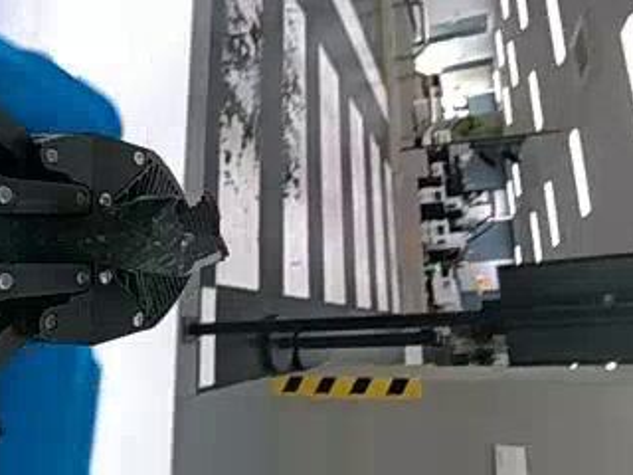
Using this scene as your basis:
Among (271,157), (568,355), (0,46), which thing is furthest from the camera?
(271,157)

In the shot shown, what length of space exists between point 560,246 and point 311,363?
6.187 metres

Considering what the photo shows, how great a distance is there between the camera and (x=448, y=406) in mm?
2008

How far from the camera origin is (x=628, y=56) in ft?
12.938

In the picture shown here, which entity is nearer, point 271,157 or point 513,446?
point 513,446

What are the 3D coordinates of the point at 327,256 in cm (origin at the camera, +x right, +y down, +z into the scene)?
(8.9, 14.8, 341.6)

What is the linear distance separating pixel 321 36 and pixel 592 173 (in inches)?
157.80

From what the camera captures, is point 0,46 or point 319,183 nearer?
point 0,46

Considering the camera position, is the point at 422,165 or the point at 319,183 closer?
the point at 319,183

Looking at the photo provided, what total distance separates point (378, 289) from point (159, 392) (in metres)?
4.756

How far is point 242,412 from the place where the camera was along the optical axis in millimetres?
2003

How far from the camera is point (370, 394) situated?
2126 millimetres

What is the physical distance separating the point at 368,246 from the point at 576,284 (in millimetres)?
3478

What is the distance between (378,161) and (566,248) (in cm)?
365.9

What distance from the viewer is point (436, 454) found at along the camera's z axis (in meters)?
1.978

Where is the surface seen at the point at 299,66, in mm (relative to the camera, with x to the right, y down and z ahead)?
(-124, -1287, 3214)

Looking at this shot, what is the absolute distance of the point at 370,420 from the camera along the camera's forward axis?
2110 mm

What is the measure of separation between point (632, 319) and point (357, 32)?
16.049 feet

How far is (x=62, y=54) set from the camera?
39.2cm

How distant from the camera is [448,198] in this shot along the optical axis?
9.677 metres

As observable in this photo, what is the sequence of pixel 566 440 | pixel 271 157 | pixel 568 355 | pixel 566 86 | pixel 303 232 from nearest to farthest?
pixel 568 355 → pixel 566 440 → pixel 271 157 → pixel 303 232 → pixel 566 86

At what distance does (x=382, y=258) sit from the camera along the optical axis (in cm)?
547.6

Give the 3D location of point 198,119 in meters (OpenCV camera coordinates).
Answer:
(-0.522, -0.525, 1.915)
